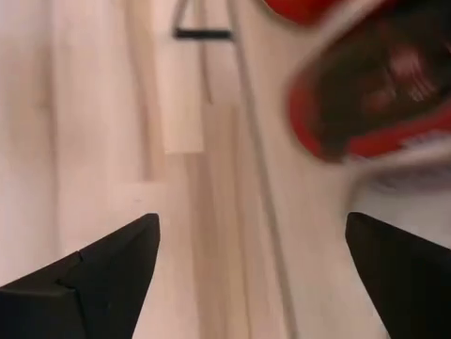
Camera view: the red can at (423, 73) left or right of the gripper?
Answer: right
Which direction, up or down in its own view, must the hand go to point right at the red can at (423, 73)?
Answer: up
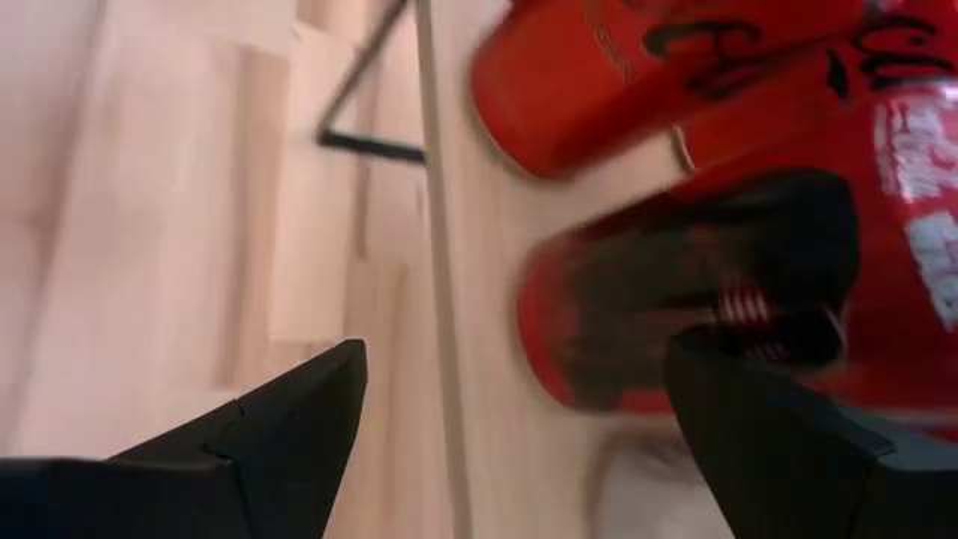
Camera view: the red can at (596, 68) left or right of the gripper?
Answer: right
Which direction, up or down in its own view, must the hand go to point right at the red can at (596, 68)?
Answer: up
